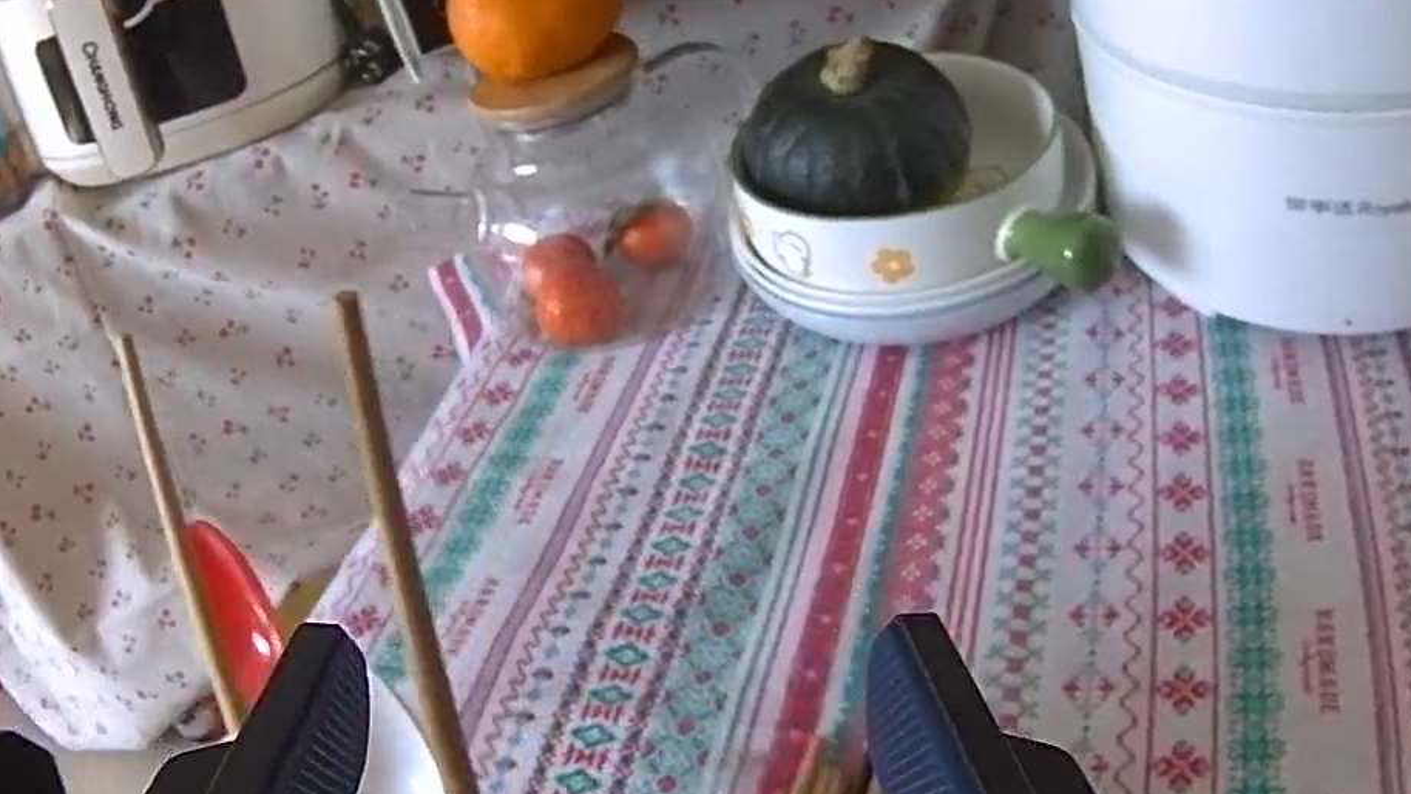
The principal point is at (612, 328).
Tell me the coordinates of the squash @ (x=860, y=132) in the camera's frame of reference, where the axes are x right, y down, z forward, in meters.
[0.101, -0.085, 0.473]
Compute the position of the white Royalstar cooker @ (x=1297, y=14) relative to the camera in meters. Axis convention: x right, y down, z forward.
[0.234, -0.110, 0.337]
